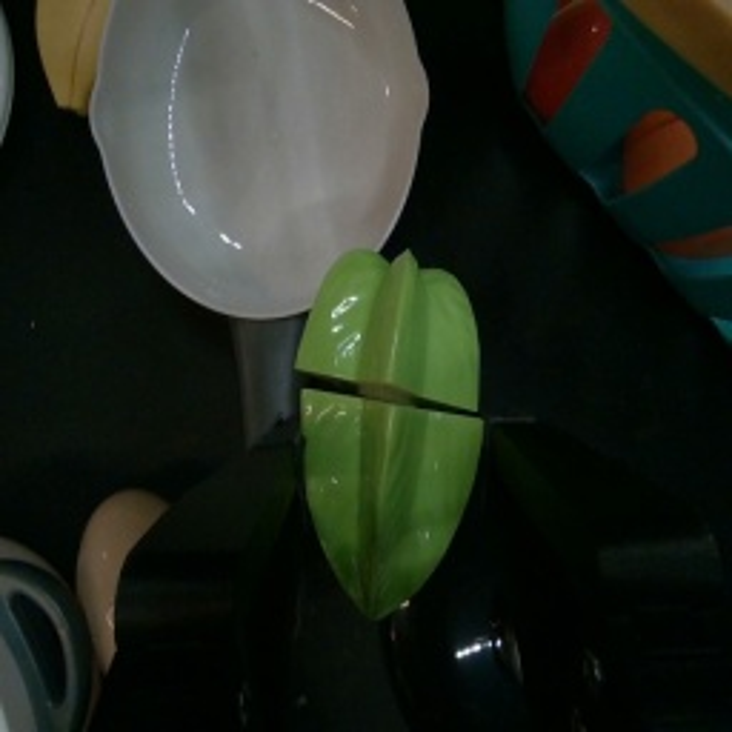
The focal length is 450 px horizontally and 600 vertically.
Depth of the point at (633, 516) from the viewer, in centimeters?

7.6 cm

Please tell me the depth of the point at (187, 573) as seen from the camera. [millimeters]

71 mm

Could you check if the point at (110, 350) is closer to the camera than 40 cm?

yes

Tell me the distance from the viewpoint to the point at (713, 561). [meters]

0.071 m

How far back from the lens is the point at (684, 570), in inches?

2.8 in

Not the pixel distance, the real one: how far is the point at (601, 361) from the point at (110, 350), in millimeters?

206 mm

